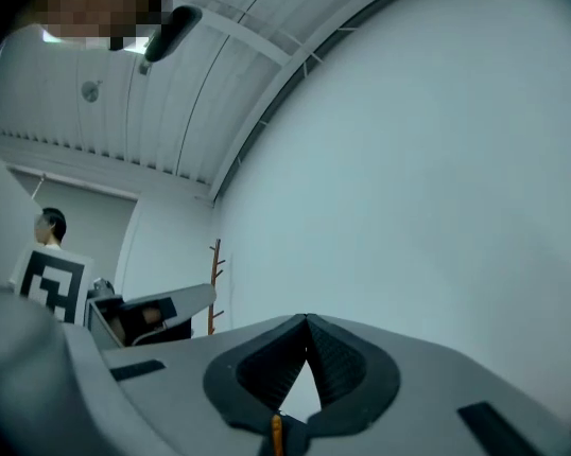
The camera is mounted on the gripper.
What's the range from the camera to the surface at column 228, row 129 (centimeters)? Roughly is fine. 166
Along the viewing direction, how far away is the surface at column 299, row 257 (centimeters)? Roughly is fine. 65
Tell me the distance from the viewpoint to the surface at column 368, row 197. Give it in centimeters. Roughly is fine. 45
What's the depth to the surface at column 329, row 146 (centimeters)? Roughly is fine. 66
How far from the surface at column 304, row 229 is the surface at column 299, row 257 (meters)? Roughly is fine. 0.12
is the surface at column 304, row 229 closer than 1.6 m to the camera yes
